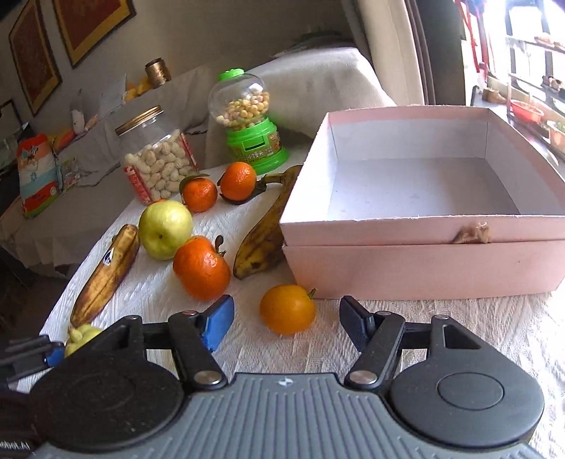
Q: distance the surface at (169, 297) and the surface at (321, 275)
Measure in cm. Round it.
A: 14 cm
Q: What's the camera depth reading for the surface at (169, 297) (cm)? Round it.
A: 22 cm
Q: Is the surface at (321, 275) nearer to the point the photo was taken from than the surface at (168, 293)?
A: Yes
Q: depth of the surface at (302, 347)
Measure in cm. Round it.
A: 15 cm
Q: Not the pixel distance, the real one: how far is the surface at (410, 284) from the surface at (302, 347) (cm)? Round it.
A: 8 cm
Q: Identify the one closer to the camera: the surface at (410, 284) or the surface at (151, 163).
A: The surface at (410, 284)
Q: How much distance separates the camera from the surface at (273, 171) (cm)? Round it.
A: 35 cm
